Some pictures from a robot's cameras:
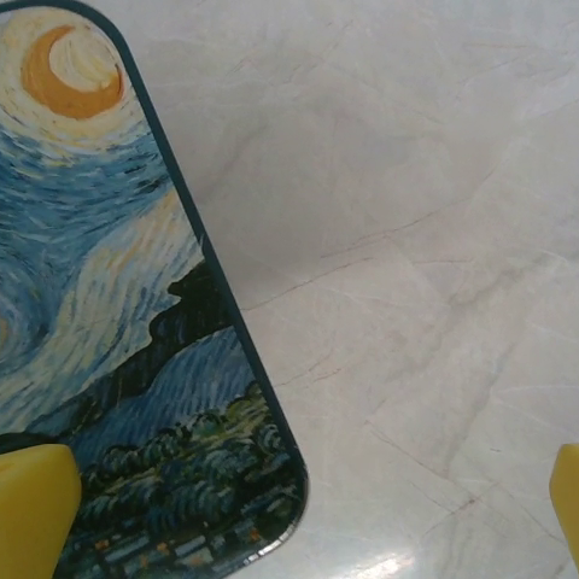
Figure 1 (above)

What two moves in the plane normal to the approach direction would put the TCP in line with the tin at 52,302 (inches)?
Correction is 2.1 inches left and 1.1 inches up.

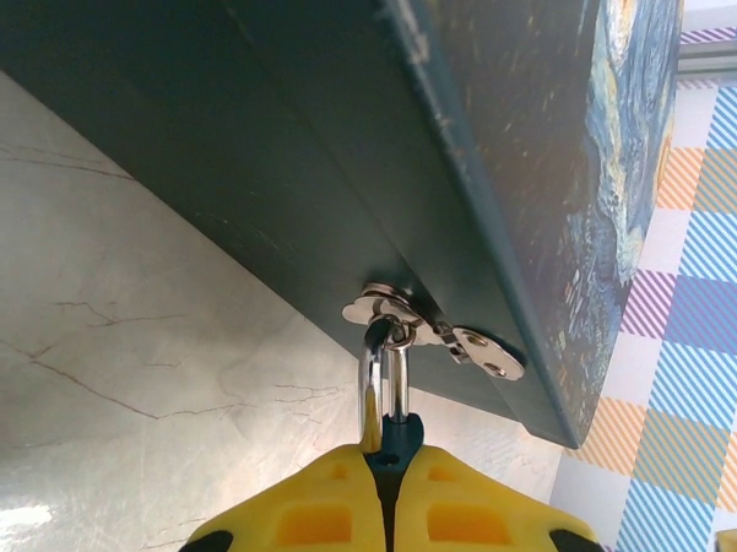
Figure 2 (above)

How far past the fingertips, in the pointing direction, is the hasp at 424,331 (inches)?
Approximately 0.6 inches.

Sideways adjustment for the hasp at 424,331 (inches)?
My estimate is 0.3 inches right.

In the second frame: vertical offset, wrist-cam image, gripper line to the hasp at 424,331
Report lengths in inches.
Approximately 1.0 inches up.

